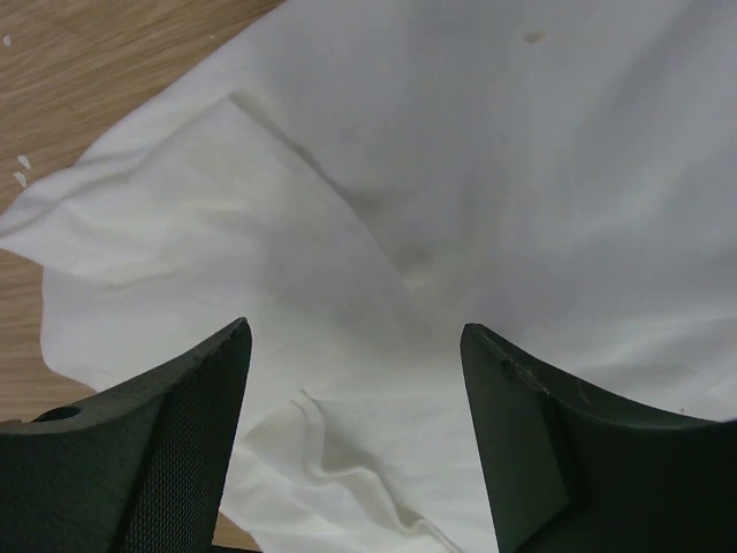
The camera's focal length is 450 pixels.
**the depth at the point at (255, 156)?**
About 17.4 centimeters.

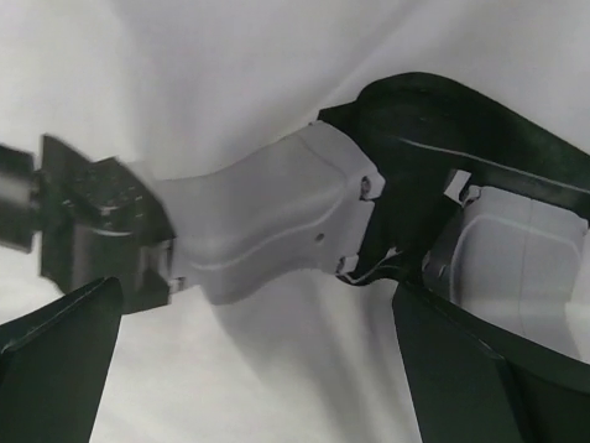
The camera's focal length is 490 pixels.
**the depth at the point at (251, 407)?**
About 17.7 centimeters.

